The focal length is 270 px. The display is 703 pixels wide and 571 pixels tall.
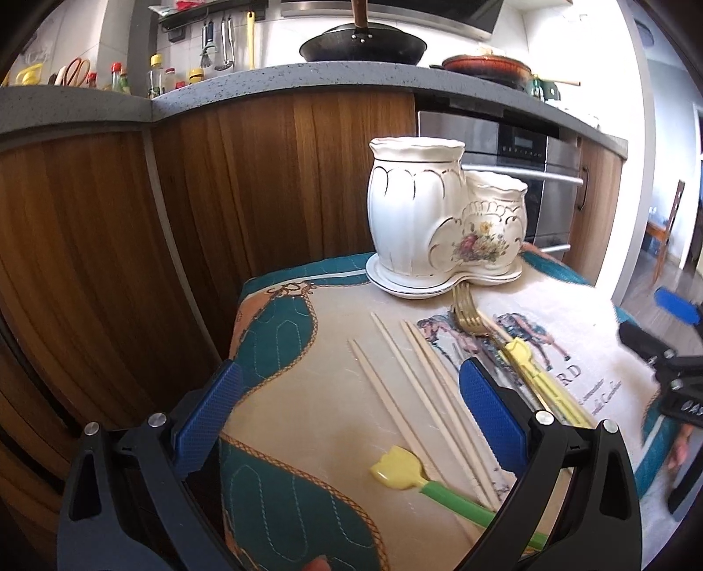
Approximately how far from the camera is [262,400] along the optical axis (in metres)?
0.170

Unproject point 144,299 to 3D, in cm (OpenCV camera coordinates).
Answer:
(-28.9, 1.5, 30.5)

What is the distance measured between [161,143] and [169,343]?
0.331 meters

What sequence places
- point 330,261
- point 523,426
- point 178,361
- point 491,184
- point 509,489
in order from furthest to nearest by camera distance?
point 178,361 → point 330,261 → point 491,184 → point 509,489 → point 523,426

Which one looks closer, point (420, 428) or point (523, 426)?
point (523, 426)

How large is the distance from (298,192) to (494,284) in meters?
0.335

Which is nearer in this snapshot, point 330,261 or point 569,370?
point 569,370

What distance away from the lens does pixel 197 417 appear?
0.225 feet

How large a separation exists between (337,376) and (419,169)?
0.167 m

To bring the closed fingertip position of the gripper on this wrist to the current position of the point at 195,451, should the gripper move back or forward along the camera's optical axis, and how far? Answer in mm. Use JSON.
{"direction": "back", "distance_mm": 69}

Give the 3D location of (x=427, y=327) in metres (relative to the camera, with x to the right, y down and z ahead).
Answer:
(0.070, 0.034, 0.230)

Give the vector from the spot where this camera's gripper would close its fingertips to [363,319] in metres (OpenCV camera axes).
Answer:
(0.014, -0.007, 0.111)

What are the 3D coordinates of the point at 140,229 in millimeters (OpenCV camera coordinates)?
(-309, -87, 308)

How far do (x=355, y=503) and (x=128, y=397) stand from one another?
0.282 metres

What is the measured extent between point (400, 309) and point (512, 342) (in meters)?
0.109

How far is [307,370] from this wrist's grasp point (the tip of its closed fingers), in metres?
0.075

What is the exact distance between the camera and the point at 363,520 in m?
0.100

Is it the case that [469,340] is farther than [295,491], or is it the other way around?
[469,340]

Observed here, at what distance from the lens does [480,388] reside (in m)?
0.089

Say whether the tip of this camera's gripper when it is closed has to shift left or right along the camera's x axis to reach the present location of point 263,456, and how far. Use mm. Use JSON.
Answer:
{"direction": "left", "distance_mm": 50}

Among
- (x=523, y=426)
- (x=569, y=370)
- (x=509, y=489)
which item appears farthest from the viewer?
(x=569, y=370)

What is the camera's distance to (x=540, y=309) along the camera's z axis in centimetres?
23.1

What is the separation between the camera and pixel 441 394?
0.169 metres

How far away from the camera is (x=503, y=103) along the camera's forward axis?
384mm

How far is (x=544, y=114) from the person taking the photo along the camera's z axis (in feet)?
1.327

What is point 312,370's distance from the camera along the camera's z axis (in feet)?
0.638

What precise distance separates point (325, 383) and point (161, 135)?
1.488 feet
